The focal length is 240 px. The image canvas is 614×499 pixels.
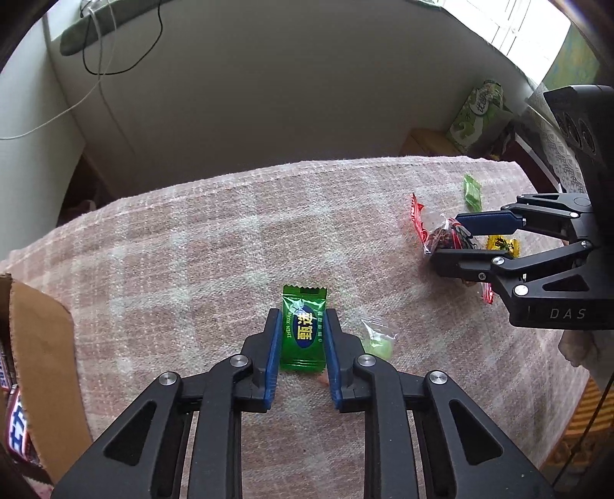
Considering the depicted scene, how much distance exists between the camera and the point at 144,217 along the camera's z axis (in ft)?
0.468

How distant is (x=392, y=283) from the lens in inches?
5.69

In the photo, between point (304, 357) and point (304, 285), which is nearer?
point (304, 357)

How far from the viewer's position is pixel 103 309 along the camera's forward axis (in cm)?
11.2

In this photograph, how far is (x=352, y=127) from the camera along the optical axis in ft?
1.953

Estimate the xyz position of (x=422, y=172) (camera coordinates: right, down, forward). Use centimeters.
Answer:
(11.5, -7.9, 19.6)

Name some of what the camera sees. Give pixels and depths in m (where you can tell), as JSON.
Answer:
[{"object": "open cardboard box", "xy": [42, 346]}, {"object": "dark green candy", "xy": [303, 334], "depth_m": 0.119}, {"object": "pink checked cloth", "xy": [192, 250], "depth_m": 0.138}]

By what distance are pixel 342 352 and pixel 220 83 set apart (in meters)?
0.522

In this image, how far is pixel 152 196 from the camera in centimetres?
15.3

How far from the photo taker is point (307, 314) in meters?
0.123

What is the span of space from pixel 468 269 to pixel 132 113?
0.607 metres

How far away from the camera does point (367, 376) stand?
7.2cm

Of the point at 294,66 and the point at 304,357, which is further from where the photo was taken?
the point at 294,66

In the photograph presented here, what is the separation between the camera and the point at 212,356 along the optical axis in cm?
11.4

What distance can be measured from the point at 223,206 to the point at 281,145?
50.8cm

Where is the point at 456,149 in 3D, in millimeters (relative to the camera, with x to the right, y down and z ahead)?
(546, -376, 648)

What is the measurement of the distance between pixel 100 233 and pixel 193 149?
456 mm

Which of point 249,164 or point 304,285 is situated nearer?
point 304,285
